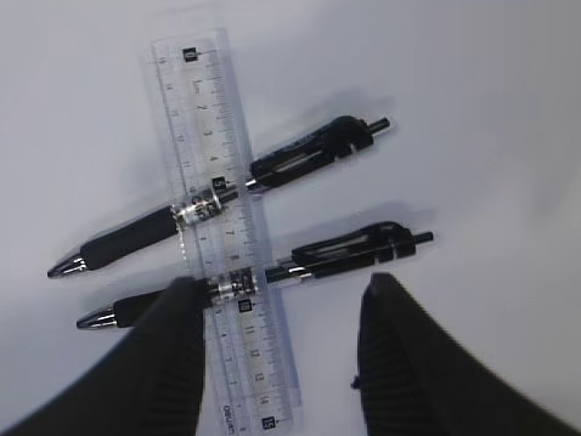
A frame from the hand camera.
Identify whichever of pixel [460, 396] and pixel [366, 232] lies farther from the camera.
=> pixel [366, 232]
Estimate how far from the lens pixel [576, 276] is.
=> 10.4 inches
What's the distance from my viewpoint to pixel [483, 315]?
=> 10.3 inches
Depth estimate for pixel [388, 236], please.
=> 9.6 inches
